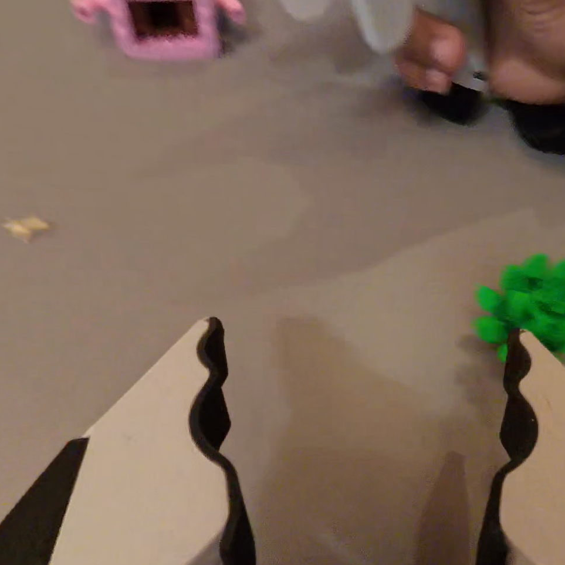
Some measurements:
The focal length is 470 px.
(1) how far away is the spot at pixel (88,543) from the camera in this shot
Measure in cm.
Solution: Depth: 7.1 cm.
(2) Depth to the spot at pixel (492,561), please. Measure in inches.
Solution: 2.5 in or so.
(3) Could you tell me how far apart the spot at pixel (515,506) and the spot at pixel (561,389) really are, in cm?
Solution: approx 3.7 cm
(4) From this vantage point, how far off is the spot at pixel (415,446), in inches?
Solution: Roughly 6.4 in.
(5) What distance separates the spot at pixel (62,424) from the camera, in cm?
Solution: Somewhere near 17.4 cm.
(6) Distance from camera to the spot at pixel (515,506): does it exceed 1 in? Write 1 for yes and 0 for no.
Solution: 1
